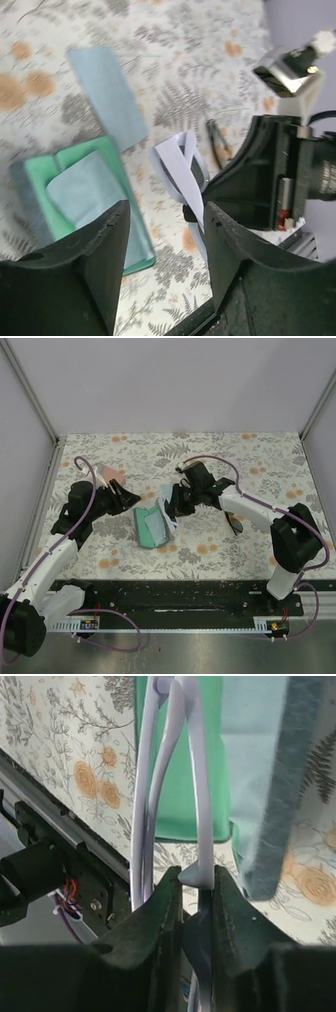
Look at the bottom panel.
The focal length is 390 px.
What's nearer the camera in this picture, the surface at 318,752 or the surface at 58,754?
The surface at 318,752.
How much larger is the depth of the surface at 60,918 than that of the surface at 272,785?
41.4 centimeters.
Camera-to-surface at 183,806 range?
27.2 centimeters.
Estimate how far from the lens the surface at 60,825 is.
48.4 centimeters.
